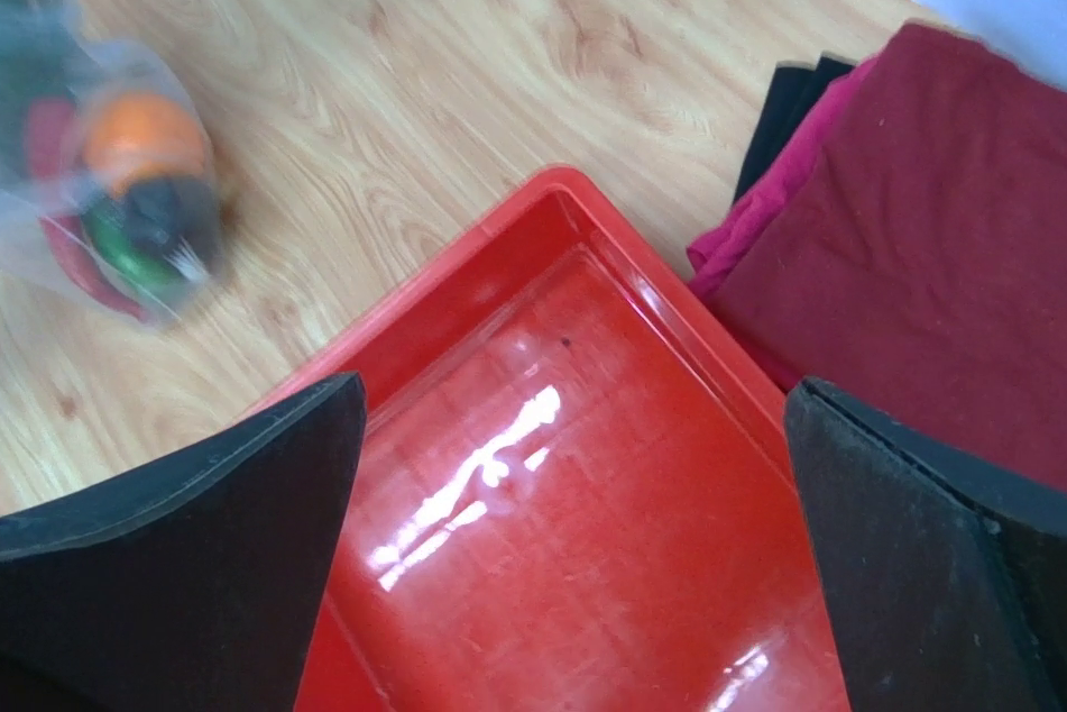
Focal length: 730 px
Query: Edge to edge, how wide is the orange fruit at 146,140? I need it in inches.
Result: 2.8 in
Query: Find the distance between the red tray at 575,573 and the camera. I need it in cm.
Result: 40.8 cm
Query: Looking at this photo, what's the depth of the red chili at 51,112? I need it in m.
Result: 0.430 m
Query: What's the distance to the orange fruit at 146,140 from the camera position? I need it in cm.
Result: 44.8 cm
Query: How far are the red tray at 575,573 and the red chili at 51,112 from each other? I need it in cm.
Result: 41.3 cm
